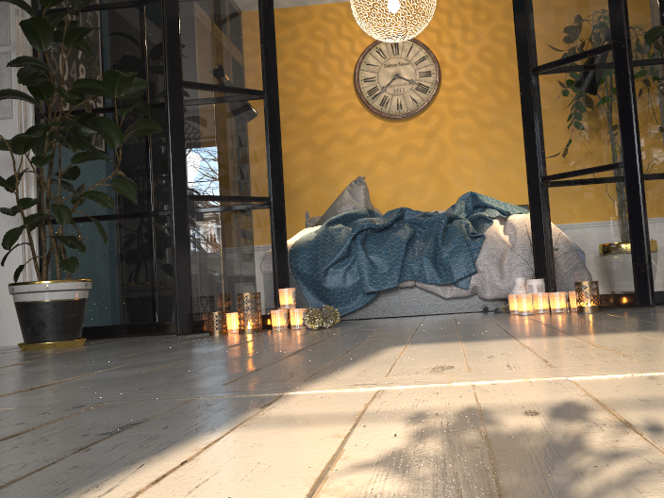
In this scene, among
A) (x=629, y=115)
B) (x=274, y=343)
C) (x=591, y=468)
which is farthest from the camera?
(x=629, y=115)

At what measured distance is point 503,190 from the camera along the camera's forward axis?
22.4 feet

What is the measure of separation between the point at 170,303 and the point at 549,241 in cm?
197

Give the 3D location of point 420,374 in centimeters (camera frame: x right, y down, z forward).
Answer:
(17, 24, 157)

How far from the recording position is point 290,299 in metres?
3.93

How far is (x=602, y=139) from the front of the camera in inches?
151

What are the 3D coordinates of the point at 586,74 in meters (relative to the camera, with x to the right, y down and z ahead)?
(1.21, -0.83, 3.90)

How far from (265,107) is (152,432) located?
3372mm

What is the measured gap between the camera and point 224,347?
288 cm

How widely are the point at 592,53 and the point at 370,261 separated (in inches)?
63.8

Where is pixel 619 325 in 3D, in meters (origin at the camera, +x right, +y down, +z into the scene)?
(0.92, 0.25, 2.66)

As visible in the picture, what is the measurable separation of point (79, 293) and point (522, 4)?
258 centimetres

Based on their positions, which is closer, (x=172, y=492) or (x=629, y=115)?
(x=172, y=492)

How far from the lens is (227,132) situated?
4.17 metres

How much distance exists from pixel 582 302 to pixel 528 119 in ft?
3.25

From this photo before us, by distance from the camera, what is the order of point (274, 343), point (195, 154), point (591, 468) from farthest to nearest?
point (195, 154), point (274, 343), point (591, 468)

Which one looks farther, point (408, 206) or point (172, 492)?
point (408, 206)

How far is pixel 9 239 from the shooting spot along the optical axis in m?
3.66

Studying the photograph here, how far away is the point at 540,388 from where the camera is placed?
1.26 metres

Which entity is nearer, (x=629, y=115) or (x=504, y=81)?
(x=629, y=115)

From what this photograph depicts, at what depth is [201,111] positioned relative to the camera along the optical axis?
4.09 metres

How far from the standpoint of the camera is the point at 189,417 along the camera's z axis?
1216mm

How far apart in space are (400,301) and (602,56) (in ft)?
5.70
